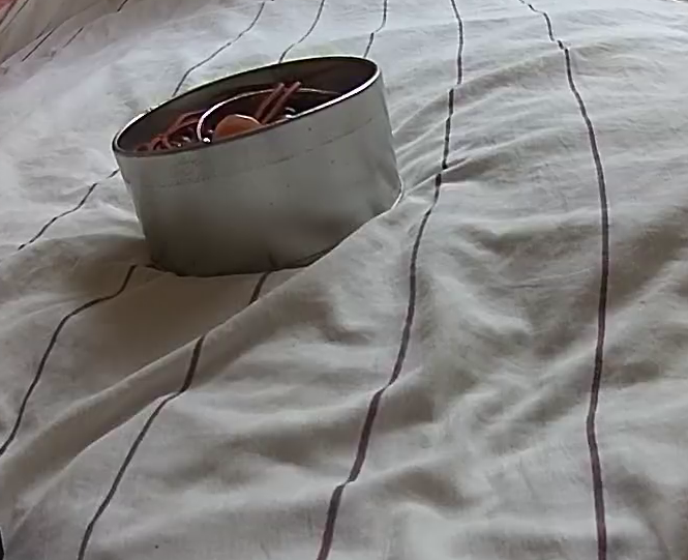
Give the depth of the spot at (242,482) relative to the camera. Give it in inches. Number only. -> 5.2
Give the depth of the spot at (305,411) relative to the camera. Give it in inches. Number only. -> 5.8
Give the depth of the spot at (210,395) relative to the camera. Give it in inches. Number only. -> 6.2
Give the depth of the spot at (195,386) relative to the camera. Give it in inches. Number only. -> 6.4
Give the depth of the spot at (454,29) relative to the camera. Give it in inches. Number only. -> 14.9
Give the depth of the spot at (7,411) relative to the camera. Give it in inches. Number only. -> 6.5
